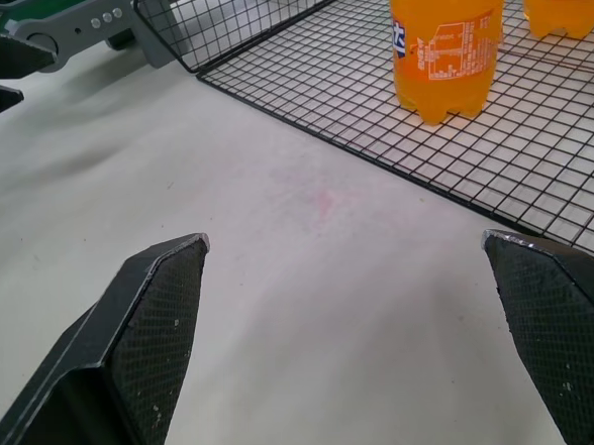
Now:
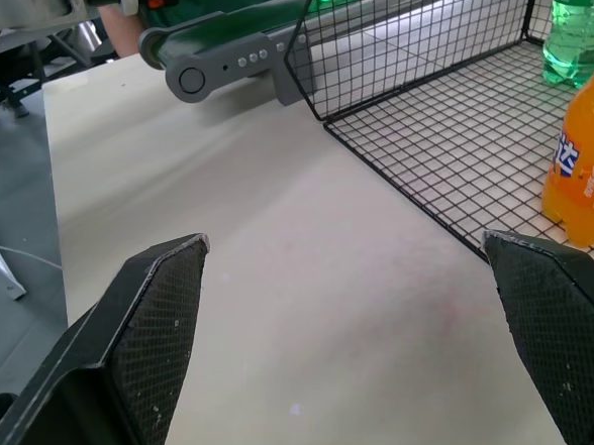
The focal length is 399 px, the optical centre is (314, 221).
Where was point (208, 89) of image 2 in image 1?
[64, 56]
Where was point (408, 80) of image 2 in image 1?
[274, 23]
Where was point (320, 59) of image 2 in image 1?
[185, 17]
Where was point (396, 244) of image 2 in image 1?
[268, 158]
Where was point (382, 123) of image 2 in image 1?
[252, 64]
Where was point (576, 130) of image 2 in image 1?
[398, 9]
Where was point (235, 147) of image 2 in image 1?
[108, 113]
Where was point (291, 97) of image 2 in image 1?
[161, 58]
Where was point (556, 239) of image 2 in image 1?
[412, 123]
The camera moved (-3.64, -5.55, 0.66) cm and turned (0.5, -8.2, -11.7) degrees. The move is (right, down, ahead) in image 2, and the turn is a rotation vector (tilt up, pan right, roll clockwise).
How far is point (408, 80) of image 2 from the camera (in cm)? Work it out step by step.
In image 1: (274, 23)
Lens distortion: small
With the camera's turn undone = (274, 23) rotated by (-0.5, 8.2, 11.7) degrees = (371, 29)
Shift in y = 29 − 80 = -51 px
Pixels from centre = 29 − 221 = -192 px
Depth = (focal length × move down − pixels from centre × move ahead) ÷ shift = (399 × (-5.55) − (-192) × 0.66) ÷ (-51) = (-2214.45 − (-126.72)) ÷ (-51) = -2087.73 ÷ (-51) = 40.9 cm
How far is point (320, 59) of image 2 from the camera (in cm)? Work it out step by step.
In image 1: (185, 17)
Lens distortion: small
With the camera's turn undone = (185, 17) rotated by (-0.5, 8.2, 11.7) degrees = (287, 11)
Shift in y = 11 − 59 = -48 px
Pixels from centre = 11 − 221 = -210 px
Depth = (focal length × move down − pixels from centre × move ahead) ÷ shift = (399 × (-5.55) − (-210) × 0.66) ÷ (-48) = (-2214.45 − (-138.6)) ÷ (-48) = -2075.85 ÷ (-48) = 43.2 cm
